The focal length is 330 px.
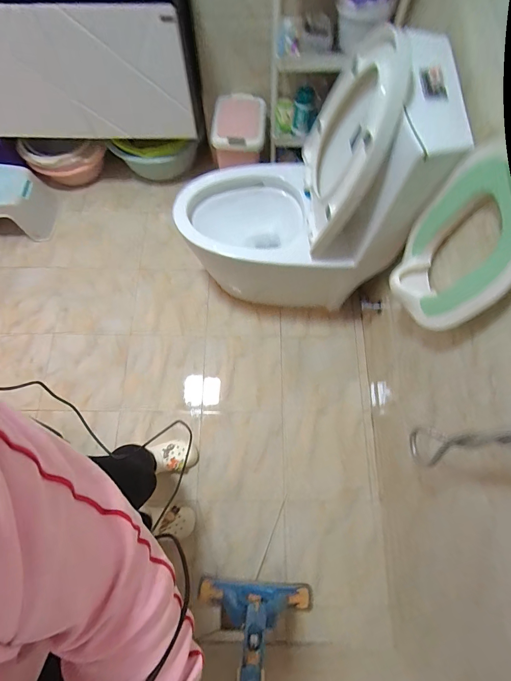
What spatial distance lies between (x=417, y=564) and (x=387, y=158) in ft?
3.56

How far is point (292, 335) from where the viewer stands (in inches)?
53.49

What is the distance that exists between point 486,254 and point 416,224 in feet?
0.81

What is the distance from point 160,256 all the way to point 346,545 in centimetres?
132.8

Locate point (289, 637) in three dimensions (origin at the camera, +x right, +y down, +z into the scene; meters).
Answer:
(0.104, 0.902, 1.009)

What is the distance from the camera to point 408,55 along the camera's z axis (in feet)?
1.96

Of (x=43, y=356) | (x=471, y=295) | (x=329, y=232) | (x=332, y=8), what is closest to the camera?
(x=471, y=295)

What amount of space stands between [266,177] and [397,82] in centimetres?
53.1

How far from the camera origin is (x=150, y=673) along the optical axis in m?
0.27

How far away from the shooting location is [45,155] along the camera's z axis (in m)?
1.45

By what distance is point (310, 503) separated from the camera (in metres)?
1.16

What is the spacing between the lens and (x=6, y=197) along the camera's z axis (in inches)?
52.07

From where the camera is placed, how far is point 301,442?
48.52 inches

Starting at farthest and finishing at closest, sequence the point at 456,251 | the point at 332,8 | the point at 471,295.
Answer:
the point at 332,8
the point at 456,251
the point at 471,295

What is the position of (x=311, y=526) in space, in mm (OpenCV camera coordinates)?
(192, 635, 1134)

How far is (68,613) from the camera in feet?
0.72

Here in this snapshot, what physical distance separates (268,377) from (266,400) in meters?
0.09

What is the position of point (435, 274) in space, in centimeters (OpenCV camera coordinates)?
(42.6, -15.6, 78.9)

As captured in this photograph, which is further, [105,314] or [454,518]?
[105,314]

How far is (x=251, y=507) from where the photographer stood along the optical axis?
1155 mm

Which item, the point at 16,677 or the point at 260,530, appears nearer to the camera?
the point at 16,677

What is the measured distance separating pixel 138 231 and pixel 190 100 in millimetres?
584

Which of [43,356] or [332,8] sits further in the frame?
[43,356]
